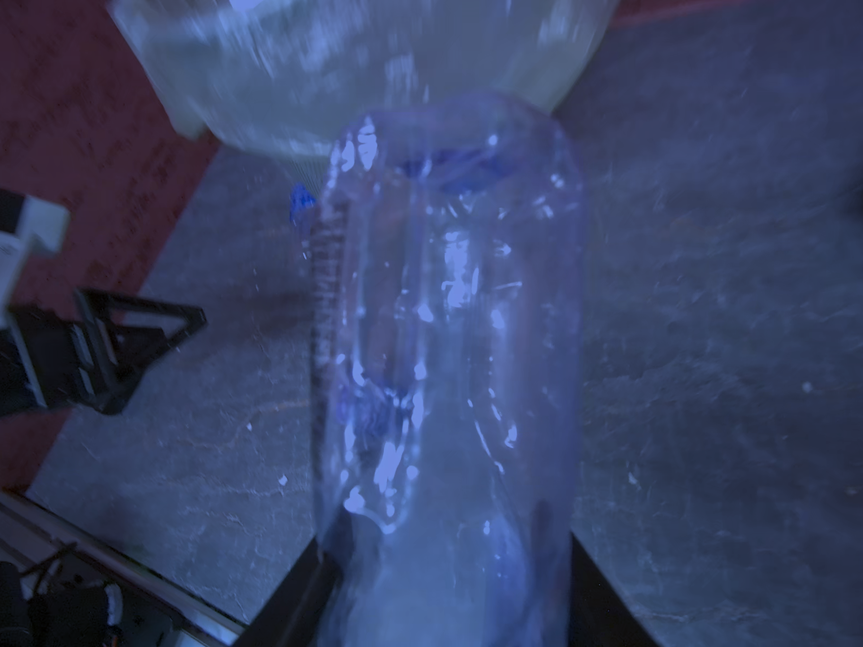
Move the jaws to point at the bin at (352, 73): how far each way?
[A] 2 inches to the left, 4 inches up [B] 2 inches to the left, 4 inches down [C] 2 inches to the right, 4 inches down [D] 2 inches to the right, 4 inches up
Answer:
[A] 2 inches to the left, 4 inches up
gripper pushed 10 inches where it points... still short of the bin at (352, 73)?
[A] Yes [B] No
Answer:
[B] No
